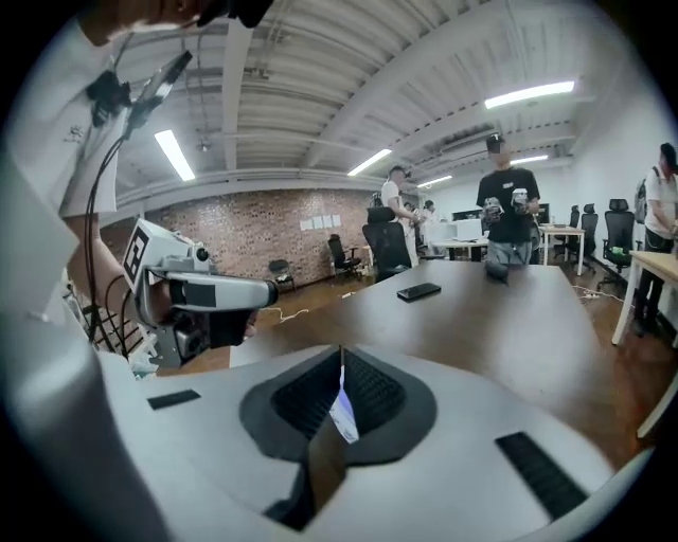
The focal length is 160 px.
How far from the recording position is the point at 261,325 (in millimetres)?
2229

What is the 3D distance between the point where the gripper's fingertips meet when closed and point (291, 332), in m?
0.42

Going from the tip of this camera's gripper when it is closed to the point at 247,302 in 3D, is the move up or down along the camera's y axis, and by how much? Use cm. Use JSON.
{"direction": "up", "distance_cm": 2.4}

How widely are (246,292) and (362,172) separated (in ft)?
16.56

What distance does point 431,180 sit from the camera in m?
4.47

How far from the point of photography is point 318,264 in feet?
13.37

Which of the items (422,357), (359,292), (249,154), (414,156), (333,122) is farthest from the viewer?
(414,156)

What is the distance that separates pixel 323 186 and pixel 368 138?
1634 mm

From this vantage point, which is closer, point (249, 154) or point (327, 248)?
point (249, 154)

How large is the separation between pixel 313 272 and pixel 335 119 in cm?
325.6

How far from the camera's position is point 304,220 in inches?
149.96

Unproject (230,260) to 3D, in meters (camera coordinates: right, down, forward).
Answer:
(-2.303, -0.141, 2.988)

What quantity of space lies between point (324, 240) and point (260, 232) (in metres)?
1.61

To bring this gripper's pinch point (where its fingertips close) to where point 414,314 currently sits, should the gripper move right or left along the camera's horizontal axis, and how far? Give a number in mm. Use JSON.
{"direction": "right", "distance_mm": 231}

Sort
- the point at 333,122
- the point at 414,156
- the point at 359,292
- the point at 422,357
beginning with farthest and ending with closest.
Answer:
the point at 414,156 > the point at 333,122 > the point at 359,292 > the point at 422,357

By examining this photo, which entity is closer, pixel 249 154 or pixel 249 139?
pixel 249 139

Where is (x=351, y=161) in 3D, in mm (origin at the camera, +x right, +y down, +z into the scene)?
(296, -2805, 3768)

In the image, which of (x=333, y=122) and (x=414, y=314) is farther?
(x=333, y=122)

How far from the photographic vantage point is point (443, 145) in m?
2.95

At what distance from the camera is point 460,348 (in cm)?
27.4

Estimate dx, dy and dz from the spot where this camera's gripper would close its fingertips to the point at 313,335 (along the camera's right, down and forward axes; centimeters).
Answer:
(-7.2, 14.4, 33.7)

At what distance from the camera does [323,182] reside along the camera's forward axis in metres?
3.91

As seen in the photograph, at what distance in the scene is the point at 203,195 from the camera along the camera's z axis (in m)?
2.55

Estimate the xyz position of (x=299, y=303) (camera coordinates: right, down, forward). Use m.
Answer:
(-0.763, 0.670, 2.915)

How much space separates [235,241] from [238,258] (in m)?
0.37

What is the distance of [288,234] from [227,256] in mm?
1447

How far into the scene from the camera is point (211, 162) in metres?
2.33
